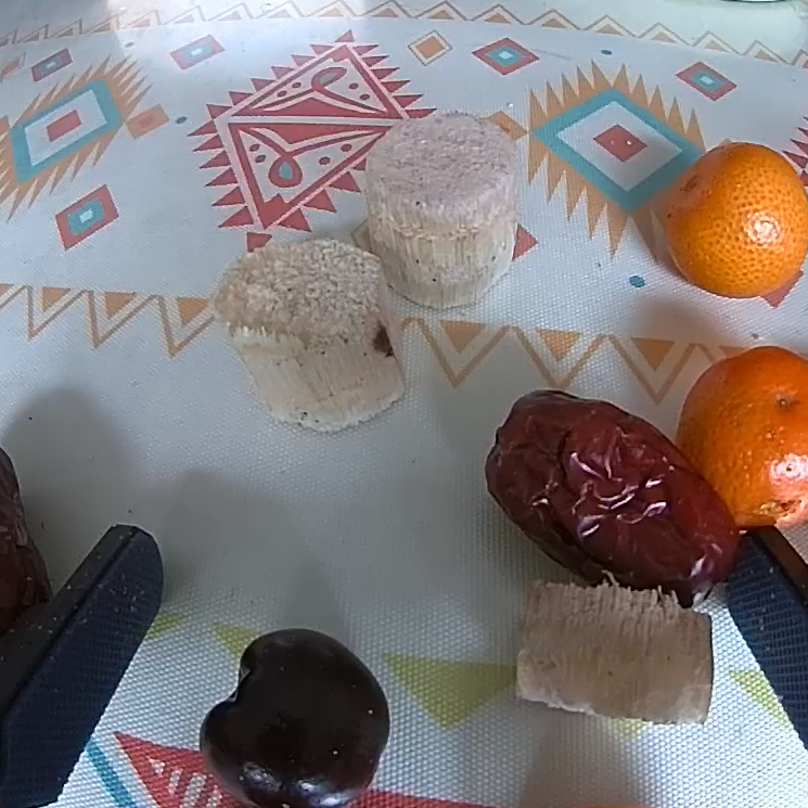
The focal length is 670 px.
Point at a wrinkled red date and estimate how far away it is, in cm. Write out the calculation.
Pixel: (584, 475)
Edge pixels: (571, 569), (658, 431)
Size in pixels = sqrt((658 - 571)**2 + (569 - 431)**2) = 163 px
Real size ~ 2.6 cm
Depth = focal length * real size / size in pixels = 670 * 2.6 / 163 = 10.7 cm
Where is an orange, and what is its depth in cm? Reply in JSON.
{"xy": [764, 426], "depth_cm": 10.0}
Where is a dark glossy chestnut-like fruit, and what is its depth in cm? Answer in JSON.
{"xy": [299, 734], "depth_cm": 7.8}
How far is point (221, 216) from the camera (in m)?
0.167
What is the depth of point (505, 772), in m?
0.093
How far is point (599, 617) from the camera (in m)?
0.083
